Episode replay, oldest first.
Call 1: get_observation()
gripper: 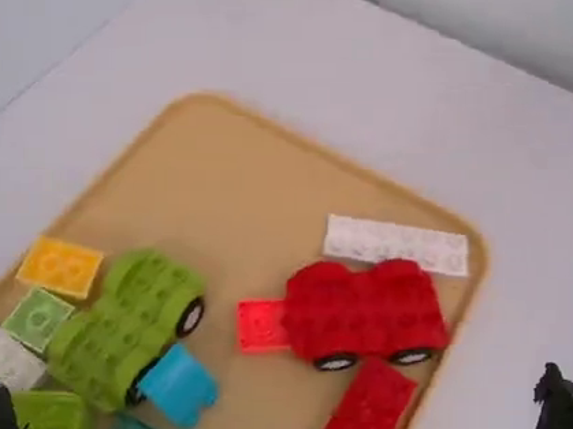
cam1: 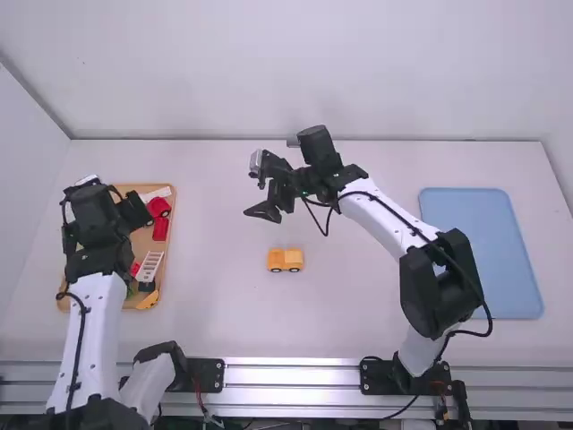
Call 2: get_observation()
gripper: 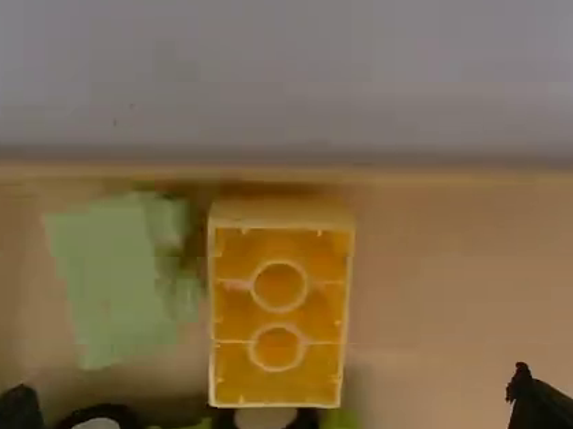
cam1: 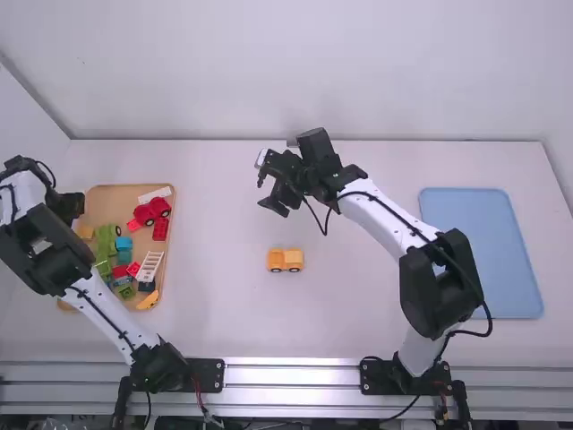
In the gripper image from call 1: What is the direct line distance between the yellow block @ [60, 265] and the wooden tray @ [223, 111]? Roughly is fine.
The distance is about 7 inches.

